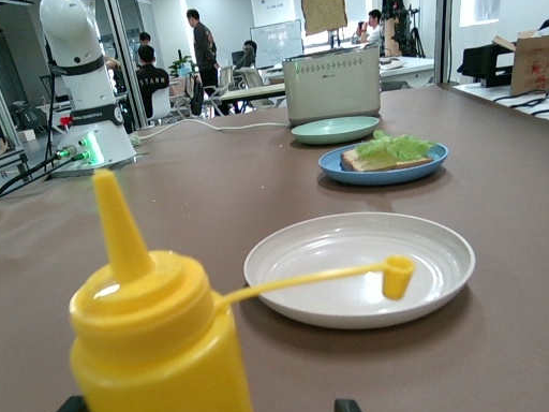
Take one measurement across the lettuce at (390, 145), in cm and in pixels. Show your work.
Physical size ≈ 9.7 cm
Edge pixels: (364, 143), (429, 148)
Size in pixels = √((429 − 364)² + (148 − 143)²) = 65 px
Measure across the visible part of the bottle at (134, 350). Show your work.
Physical size ≈ 4.4 cm
Edge pixels: (71, 364), (234, 330)
Size in pixels = √((234 − 71)² + (364 − 330)²) = 167 px
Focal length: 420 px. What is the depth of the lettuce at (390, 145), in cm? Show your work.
Distance = focal length × physical size / size in pixels = 420 × 9.7 / 65 = 62.7 cm
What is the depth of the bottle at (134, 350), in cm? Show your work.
Distance = focal length × physical size / size in pixels = 420 × 4.4 / 167 = 11.1 cm
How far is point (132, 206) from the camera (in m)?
0.71
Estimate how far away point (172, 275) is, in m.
0.11
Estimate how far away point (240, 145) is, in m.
1.04
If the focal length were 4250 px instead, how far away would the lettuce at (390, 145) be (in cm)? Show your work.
Distance = focal length × physical size / size in pixels = 4250 × 9.7 / 65 = 634.2 cm
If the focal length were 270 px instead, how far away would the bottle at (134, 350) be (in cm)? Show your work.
Distance = focal length × physical size / size in pixels = 270 × 4.4 / 167 = 7.1 cm
